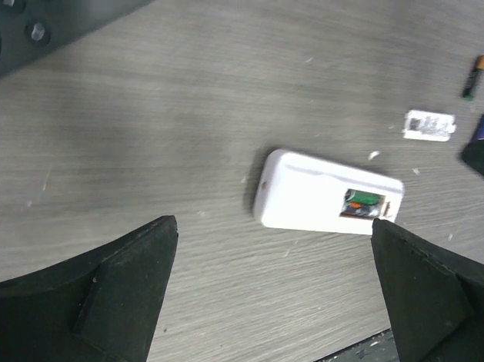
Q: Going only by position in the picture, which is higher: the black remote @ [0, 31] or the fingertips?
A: The black remote @ [0, 31].
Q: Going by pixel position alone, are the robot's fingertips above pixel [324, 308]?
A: Yes.
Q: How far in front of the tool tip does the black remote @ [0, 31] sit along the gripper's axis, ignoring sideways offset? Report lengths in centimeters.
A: About 3.6 centimeters.
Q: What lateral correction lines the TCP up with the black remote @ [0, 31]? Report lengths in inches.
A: Left by 3.8 inches.
